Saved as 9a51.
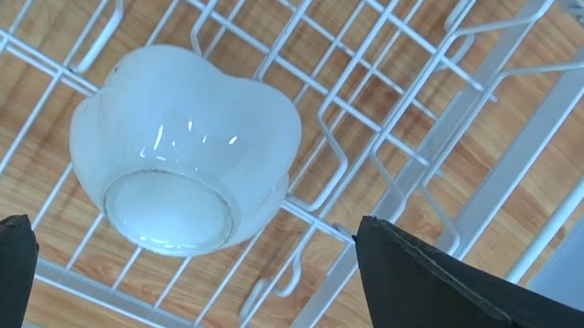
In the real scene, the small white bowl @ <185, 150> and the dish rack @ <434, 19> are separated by 21.6 centimetres, point to point.
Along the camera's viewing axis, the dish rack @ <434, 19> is 35.6 centimetres out.
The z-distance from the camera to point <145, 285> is 33.1 centimetres.
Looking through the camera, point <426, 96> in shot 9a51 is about 36.7 centimetres away.
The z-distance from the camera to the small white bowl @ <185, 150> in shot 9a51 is 19.8 centimetres.
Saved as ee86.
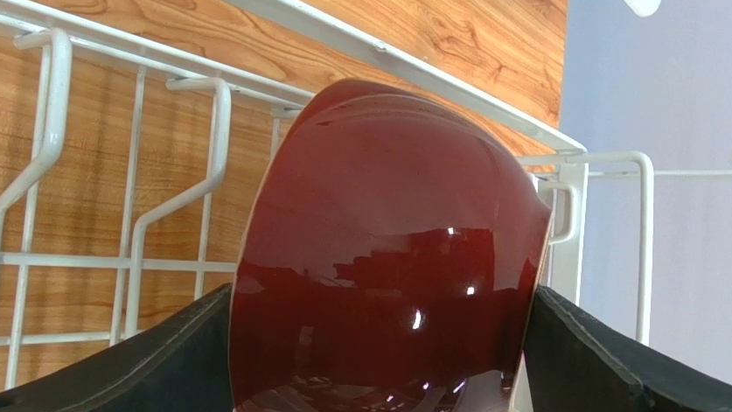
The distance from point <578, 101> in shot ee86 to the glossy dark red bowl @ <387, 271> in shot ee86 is 48.5 centimetres.
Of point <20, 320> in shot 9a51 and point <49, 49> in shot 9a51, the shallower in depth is point <20, 320> in shot 9a51.
